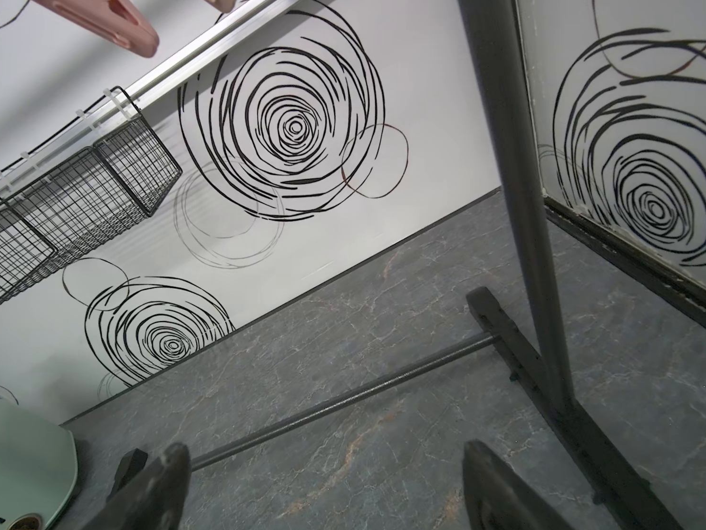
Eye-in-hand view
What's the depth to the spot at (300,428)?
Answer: ~40.5 centimeters
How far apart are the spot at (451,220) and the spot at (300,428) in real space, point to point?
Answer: ~38.9 centimeters
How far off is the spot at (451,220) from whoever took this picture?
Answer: ~56.2 centimeters
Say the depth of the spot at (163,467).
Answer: ~7.5 centimeters
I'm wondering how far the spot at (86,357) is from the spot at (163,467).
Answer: ~81.0 centimeters
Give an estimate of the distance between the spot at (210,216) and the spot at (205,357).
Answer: ~26.3 centimeters
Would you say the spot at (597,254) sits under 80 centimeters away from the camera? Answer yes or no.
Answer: Yes
